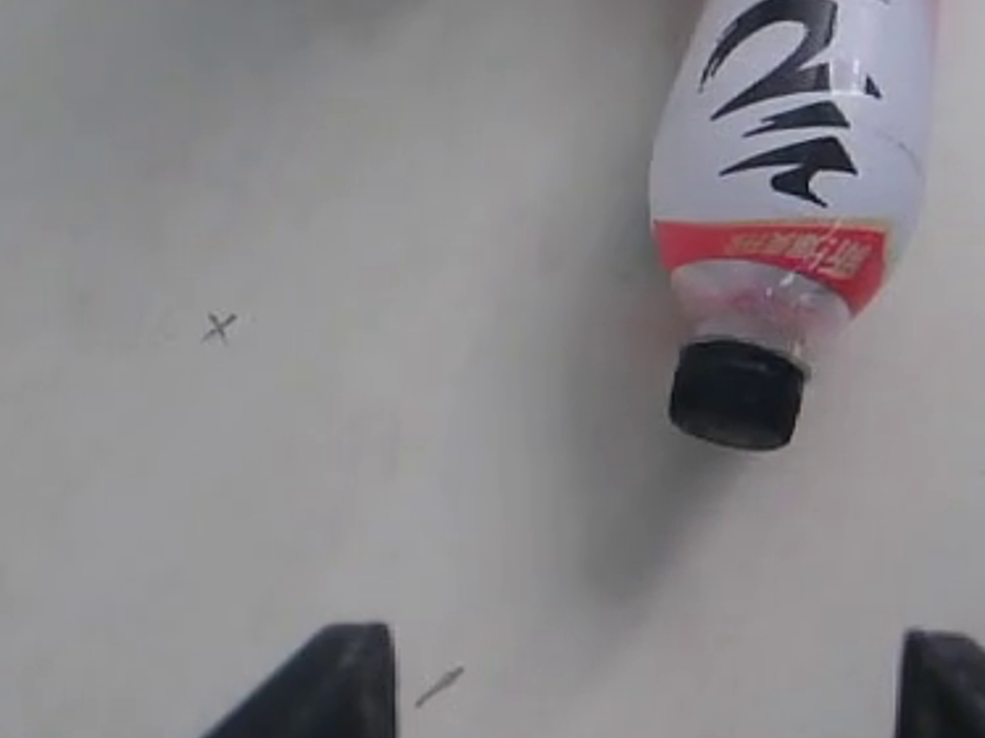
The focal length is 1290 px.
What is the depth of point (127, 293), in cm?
32.8
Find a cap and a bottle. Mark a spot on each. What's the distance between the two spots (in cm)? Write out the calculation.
Cap: at (738, 394), depth ≈ 29.3 cm
Bottle: at (791, 146), depth ≈ 28.8 cm
Offset in the image plane ≈ 5.6 cm
Depth offset = 29.3 - 28.8 = 0.5 cm
Distance = √(offset in the image plane² + depth offset²) = √(5.6² + 0.5²) = 5.6 cm
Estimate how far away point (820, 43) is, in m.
0.296
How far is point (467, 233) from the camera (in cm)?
34.3
